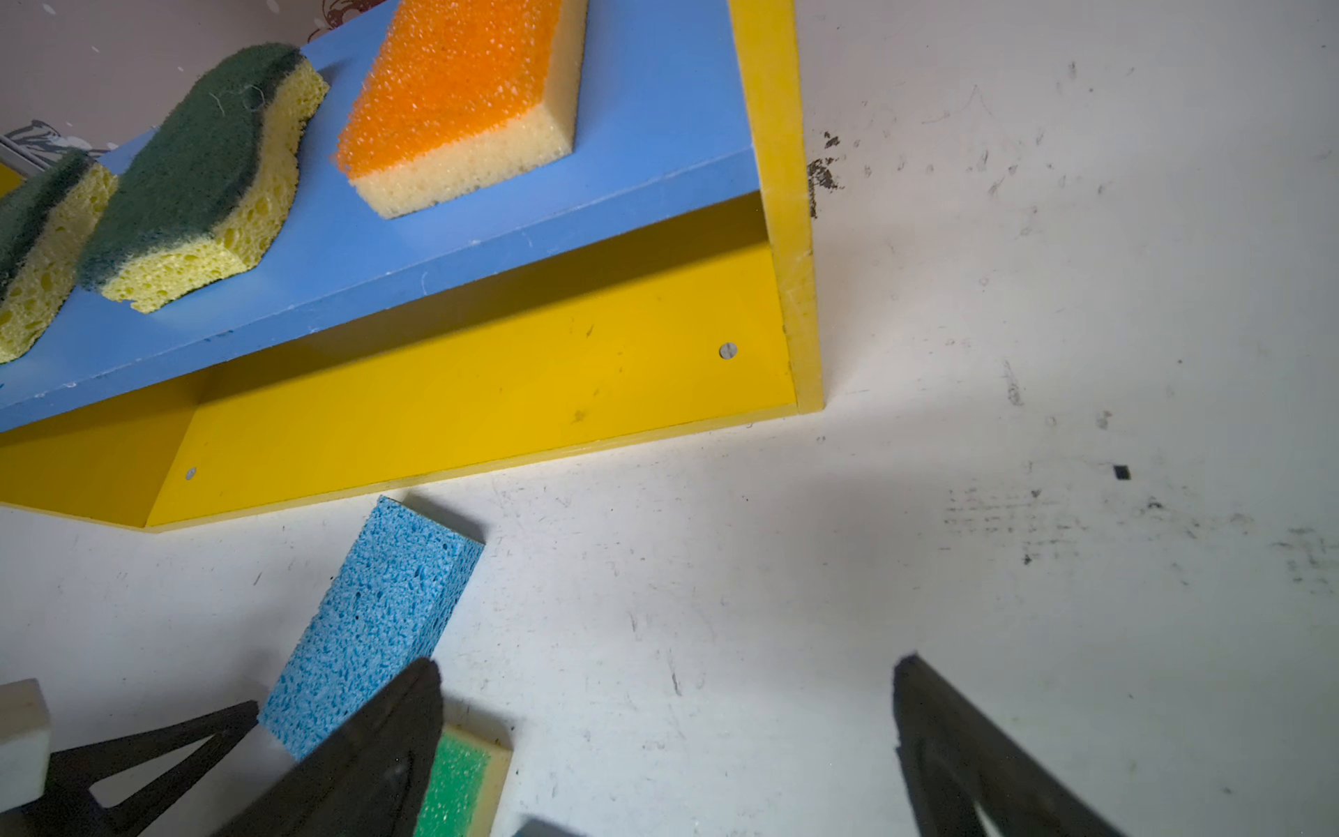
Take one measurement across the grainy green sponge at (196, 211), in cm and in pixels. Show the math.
Physical size ≈ 12.1 cm
Endpoints: (135, 308), (298, 50)
Size in pixels = √((298 − 135)² + (308 − 50)²) = 305 px
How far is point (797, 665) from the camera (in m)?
0.192
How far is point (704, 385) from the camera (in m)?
0.245
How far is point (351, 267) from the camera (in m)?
0.151
